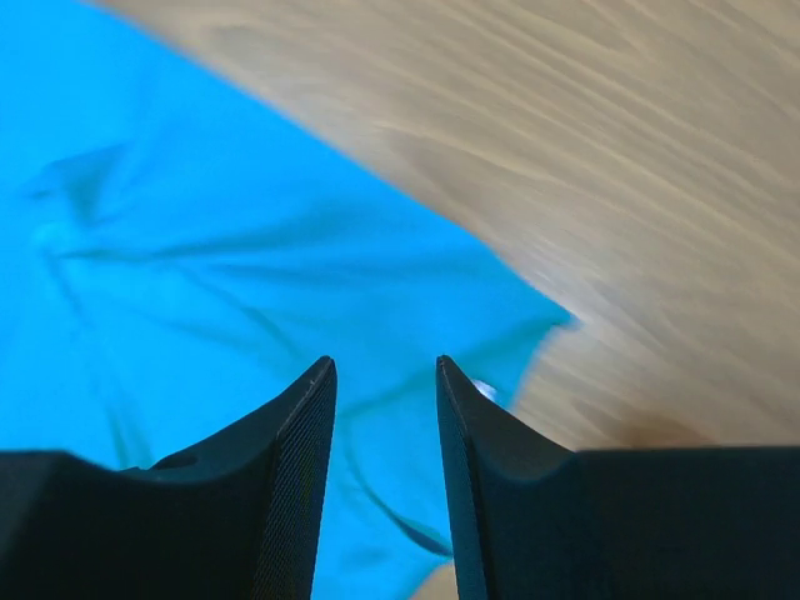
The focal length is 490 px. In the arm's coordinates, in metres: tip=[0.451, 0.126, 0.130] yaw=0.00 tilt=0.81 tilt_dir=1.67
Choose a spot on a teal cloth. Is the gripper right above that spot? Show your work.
Teal cloth: pixel (193, 249)
Spot straight below the gripper: (412, 325)
Gap right in the picture: about -0.116 m
Gap up in the picture: about 0.042 m
Picture right, in the arm's axes = (cos(yaw), sin(yaw)) = (cos(0.00), sin(0.00)) = (1.000, 0.000)
Picture up, in the arm's axes = (-sin(yaw), cos(yaw)) = (0.000, 1.000)
Move = gap right * picture right + gap up * picture up = -0.116 * (1.000, 0.000) + 0.042 * (0.000, 1.000) = (-0.116, 0.042) m
Target = tip + move = (0.451, 0.126) + (-0.116, 0.042) = (0.335, 0.168) m
Length of the move = sqrt((-0.116)^2 + 0.042^2) = 0.123 m
Lined up (within 0.02 m)? 0.123 >= 0.02, so no
